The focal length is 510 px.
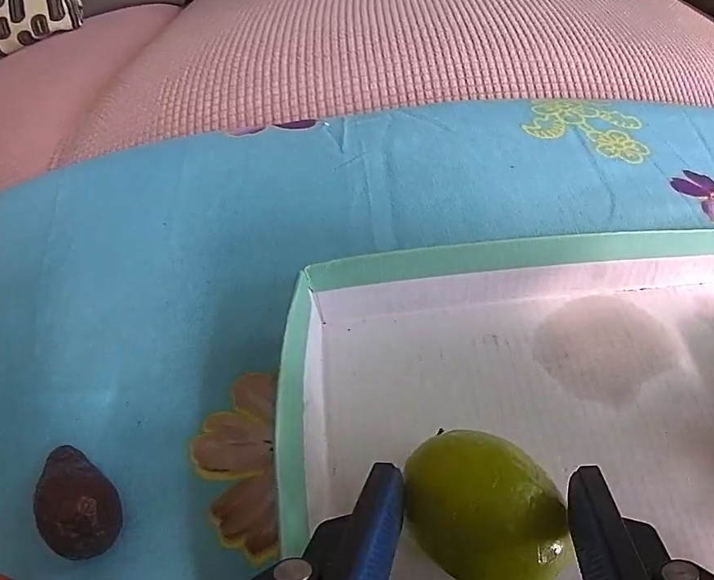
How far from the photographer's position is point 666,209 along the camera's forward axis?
0.728ft

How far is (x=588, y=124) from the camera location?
27.7 cm

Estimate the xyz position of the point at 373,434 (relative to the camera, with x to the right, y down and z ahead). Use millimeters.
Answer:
(4, 48, 163)

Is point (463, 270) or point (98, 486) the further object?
point (463, 270)

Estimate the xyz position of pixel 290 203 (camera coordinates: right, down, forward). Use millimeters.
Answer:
(-34, -43, 248)

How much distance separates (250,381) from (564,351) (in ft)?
0.39

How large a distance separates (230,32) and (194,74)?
85mm

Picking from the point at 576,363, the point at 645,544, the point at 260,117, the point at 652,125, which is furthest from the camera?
the point at 260,117

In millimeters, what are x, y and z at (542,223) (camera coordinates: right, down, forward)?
(85, -32, 221)

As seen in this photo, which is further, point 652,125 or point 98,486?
point 652,125

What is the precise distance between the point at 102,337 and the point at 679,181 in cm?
30.7

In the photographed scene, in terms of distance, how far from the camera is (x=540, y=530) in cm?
10.1

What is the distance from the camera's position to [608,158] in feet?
0.83

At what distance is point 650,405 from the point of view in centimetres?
15.4

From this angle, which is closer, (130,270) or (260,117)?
(130,270)

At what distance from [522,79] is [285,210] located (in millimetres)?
213

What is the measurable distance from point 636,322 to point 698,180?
0.421 ft

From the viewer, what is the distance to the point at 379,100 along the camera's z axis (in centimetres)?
34.0

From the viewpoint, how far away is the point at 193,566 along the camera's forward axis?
5.63 inches

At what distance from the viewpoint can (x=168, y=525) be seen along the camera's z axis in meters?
0.15

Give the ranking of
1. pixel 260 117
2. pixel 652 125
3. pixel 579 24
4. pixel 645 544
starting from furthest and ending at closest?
1. pixel 579 24
2. pixel 260 117
3. pixel 652 125
4. pixel 645 544

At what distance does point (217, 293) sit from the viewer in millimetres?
217

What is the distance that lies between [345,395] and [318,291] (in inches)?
1.49
